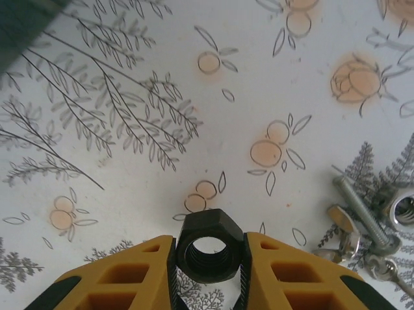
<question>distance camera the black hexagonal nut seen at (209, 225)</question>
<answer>8.7 centimetres</answer>
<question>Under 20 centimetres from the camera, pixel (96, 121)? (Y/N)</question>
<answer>Y</answer>
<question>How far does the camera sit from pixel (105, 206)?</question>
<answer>11.3 centimetres</answer>
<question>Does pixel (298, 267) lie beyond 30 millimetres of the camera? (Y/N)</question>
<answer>Y</answer>
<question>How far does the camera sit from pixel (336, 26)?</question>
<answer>9.6 centimetres</answer>
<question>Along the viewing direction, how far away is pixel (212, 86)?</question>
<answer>10.2 centimetres</answer>
